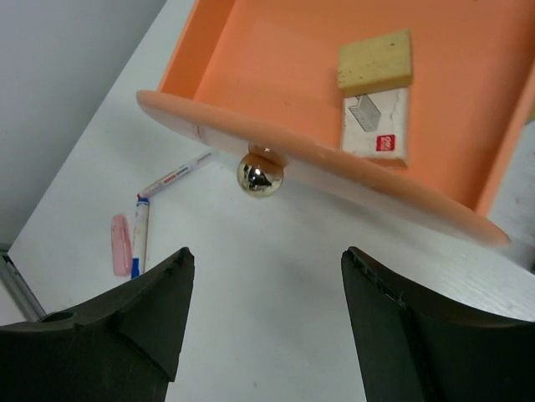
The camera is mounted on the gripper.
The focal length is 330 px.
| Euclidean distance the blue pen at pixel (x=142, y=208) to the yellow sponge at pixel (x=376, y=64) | 37 centimeters. |
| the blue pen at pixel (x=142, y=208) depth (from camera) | 44 centimeters. |
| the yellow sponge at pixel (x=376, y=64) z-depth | 15 centimeters. |
